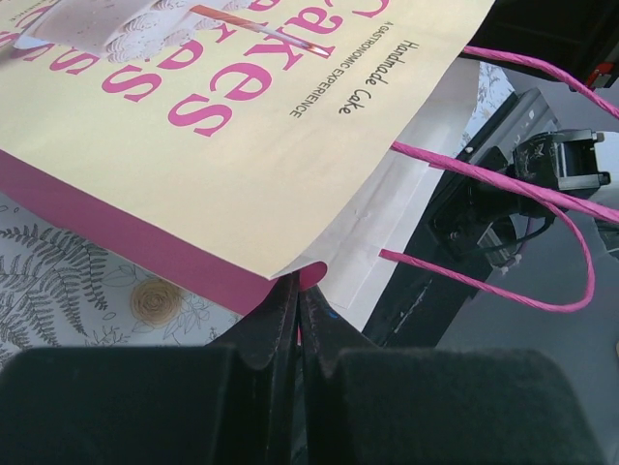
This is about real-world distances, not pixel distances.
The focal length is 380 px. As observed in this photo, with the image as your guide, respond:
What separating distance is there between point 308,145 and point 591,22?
0.194m

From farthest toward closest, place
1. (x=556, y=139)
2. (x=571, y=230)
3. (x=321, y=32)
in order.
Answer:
(x=571, y=230) > (x=556, y=139) > (x=321, y=32)

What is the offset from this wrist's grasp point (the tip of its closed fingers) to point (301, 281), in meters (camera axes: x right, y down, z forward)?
(0.001, -0.003, -0.021)

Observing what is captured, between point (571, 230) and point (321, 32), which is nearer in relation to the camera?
point (321, 32)

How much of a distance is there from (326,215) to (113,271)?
254 millimetres

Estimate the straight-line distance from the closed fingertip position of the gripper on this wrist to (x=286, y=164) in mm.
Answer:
53

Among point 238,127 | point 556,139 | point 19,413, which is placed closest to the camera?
point 19,413

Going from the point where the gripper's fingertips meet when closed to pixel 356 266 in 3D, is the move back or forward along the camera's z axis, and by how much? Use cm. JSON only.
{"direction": "forward", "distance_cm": 6.1}

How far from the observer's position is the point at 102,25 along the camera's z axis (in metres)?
0.164

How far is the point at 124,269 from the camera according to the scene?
303 mm

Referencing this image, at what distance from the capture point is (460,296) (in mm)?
476

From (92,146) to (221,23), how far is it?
0.083 metres

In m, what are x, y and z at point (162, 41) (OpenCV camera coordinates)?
(-0.058, -0.081, 0.157)

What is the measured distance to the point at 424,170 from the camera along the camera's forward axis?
0.831ft

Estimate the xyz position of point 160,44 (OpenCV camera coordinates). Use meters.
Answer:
(-0.059, -0.079, 0.156)

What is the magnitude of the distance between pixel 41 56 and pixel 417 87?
0.499 feet

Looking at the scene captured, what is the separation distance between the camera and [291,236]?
0.097 meters

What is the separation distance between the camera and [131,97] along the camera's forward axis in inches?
5.39

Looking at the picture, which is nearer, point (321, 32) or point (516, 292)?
point (321, 32)

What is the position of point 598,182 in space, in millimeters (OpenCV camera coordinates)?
(303, -55, 383)

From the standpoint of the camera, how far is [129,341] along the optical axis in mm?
295

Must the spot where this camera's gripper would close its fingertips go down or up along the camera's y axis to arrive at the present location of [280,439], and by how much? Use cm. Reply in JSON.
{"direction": "down", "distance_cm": 1.7}

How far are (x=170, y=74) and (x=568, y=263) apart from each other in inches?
26.52

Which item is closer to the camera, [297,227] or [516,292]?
[297,227]

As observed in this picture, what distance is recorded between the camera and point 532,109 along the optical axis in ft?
2.120

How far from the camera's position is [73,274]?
28.6cm

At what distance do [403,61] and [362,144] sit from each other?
0.055 m
